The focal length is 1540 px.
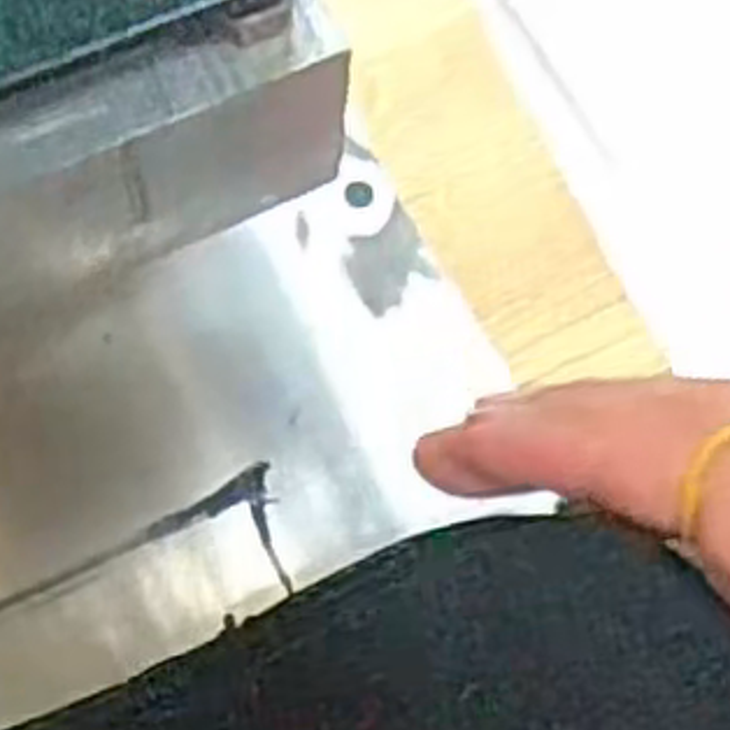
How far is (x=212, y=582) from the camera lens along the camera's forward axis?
30.5 cm

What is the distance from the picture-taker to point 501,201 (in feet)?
1.140

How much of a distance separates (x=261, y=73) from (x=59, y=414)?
114mm

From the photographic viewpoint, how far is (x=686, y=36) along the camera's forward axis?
36.7 centimetres

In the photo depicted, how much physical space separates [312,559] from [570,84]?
0.428ft

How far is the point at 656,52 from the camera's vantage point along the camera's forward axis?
36.6 centimetres

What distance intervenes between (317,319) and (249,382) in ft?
0.067

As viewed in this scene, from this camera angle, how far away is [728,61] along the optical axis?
1.195ft

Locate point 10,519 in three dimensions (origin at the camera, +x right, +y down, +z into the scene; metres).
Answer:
(-0.072, 0.031, 0.311)

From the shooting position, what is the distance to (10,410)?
319 mm

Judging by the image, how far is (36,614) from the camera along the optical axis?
302mm

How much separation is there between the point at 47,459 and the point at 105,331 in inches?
1.20

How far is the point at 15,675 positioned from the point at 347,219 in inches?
4.77

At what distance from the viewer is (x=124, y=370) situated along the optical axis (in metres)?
0.325

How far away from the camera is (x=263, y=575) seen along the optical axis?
306 mm

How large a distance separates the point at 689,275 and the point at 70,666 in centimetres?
15.8

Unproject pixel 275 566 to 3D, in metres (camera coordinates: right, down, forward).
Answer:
(-0.018, 0.040, 0.307)

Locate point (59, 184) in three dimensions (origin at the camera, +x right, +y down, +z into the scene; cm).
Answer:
(-4.6, -2.7, 22.9)
